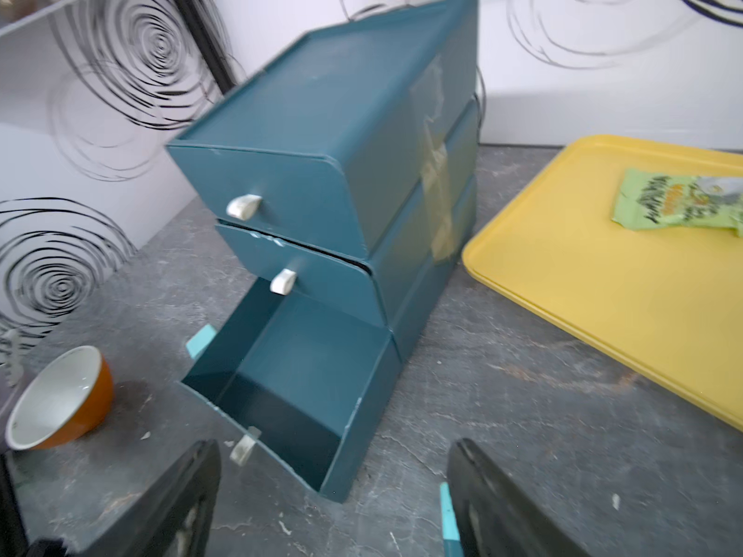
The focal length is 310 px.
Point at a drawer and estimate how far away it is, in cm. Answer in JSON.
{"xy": [312, 140], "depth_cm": 17.3}
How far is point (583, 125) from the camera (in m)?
0.433
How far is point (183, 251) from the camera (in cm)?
58.8
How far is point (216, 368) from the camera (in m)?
0.347
